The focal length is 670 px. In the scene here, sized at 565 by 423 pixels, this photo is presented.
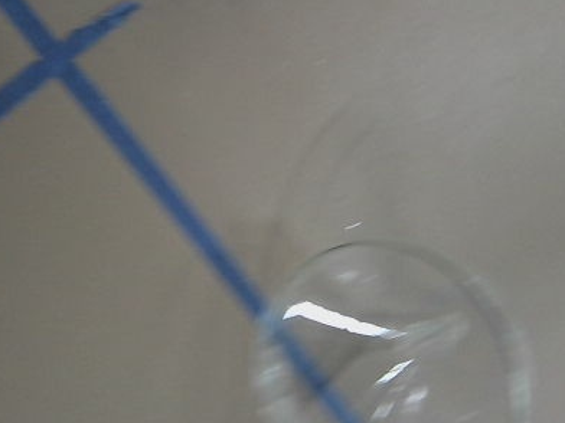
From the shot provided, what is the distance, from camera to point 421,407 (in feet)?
1.149

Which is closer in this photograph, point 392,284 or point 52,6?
point 52,6

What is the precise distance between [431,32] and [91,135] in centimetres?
17.6

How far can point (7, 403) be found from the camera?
0.259 meters

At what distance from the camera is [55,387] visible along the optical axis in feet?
0.876

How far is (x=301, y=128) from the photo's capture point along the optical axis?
31.0cm

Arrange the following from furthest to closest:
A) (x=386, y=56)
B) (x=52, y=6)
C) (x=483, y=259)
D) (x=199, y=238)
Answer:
(x=483, y=259)
(x=386, y=56)
(x=199, y=238)
(x=52, y=6)

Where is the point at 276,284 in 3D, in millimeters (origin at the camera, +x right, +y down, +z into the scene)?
(-3, 33, 309)

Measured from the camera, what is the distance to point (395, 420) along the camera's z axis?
0.343 m

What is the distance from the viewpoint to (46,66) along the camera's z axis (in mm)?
256

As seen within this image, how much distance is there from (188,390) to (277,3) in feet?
0.579

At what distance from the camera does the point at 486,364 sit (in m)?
0.367

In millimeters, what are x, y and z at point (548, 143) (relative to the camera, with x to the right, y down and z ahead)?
(142, -37, 376)

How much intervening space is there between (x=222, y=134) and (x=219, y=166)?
0.046 feet

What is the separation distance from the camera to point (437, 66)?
13.42 inches

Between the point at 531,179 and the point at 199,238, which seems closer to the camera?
the point at 199,238

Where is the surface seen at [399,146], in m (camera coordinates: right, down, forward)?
(0.057, -0.032, 0.334)

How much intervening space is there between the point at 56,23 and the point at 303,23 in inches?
4.35

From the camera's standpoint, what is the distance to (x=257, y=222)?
0.303 meters

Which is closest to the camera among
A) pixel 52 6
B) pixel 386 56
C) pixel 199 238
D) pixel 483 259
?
pixel 52 6

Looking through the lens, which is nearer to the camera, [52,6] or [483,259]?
[52,6]

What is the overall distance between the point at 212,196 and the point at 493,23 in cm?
17.6

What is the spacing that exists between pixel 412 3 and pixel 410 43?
2.0cm
